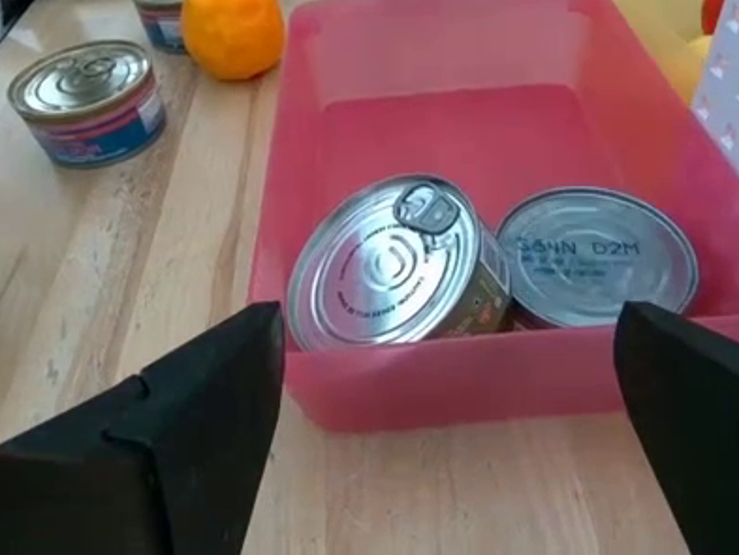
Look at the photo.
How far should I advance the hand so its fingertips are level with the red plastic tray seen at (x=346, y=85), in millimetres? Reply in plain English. The red plastic tray seen at (x=346, y=85) lies ahead of the gripper tips, along the gripper axis, by 311 millimetres.
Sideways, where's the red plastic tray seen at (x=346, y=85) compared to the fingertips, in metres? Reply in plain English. The side-to-side move that centers the gripper on the red plastic tray seen at (x=346, y=85) is 0.039 metres left.
